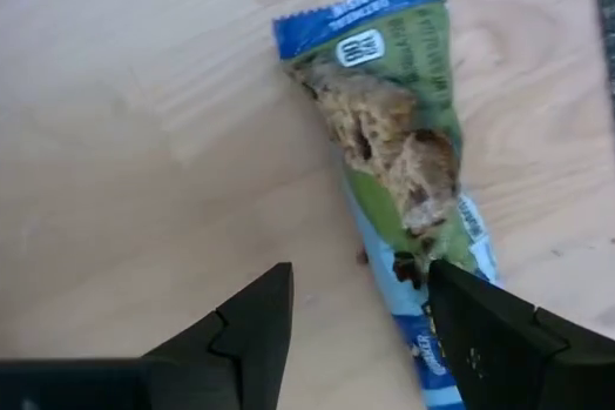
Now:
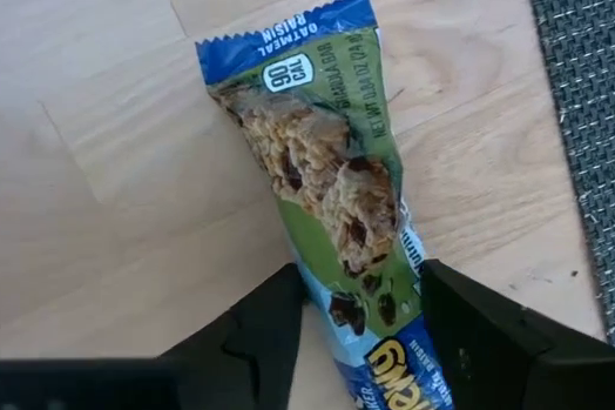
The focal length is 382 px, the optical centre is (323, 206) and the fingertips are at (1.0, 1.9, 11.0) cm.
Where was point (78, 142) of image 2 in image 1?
[165, 107]
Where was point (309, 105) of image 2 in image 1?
[379, 79]
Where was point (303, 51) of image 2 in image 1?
[375, 26]
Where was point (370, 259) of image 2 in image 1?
[430, 223]
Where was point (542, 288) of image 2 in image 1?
[585, 254]
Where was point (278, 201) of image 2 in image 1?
[347, 170]
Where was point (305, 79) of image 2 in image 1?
[377, 54]
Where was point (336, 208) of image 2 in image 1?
[402, 177]
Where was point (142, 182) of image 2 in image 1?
[219, 147]
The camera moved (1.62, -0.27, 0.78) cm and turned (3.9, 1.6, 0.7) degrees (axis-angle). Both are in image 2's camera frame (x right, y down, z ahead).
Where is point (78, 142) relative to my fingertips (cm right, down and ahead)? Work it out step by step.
Match in image 1: (165, 107)
Lens distortion: small
Without the rotation = (165, 107) rotated by (-3.9, -1.6, -0.7) degrees = (154, 135)
Parallax in x = 154 - 78 = 76 px
Pixels from centre = 154 - 323 = -169 px
Depth = (focal length · move right - pixels from centre · move ahead) / parallax = (382 · 1.62 - (-169) · 0.78) / 76 = (618.84 - (-131.82)) / 76 = 750.66 / 76 = 9.9 cm
Right of the camera = (x - centre x) · depth / focal length = (78 - 323) · 9.9 / 382 = -6.3 cm
Down from the camera = (y - centre y) · depth / focal length = (142 - 206) · 9.9 / 382 = -1.7 cm
From the fingertips = (right, down, depth) - fingertips = (-6.3, -1.7, 9.9) - (1.0, 1.9, 11.0) = (-7.3, -3.6, -1.1) cm
Between the fingers? no
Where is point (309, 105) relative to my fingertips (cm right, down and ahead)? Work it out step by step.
Match in image 1: (379, 79)
Lens distortion: small
Without the rotation = (379, 79) rotated by (-3.9, -1.6, -0.7) degrees = (366, 107)
Parallax in x = 366 - 309 = 57 px
Pixels from centre = 366 - 323 = 43 px
Depth = (focal length · move right - pixels from centre · move ahead) / parallax = (382 · 1.62 - 43 · 0.78) / 57 = (618.84 - 33.54) / 57 = 585.3 / 57 = 10.3 cm
Right of the camera = (x - centre x) · depth / focal length = (309 - 323) · 10.3 / 382 = -0.4 cm
Down from the camera = (y - centre y) · depth / focal length = (105 - 206) · 10.3 / 382 = -2.7 cm
From the fingertips = (right, down, depth) - fingertips = (-0.4, -2.7, 10.3) - (1.0, 1.9, 11.0) = (-1.4, -4.6, -0.7) cm
Between the fingers? no
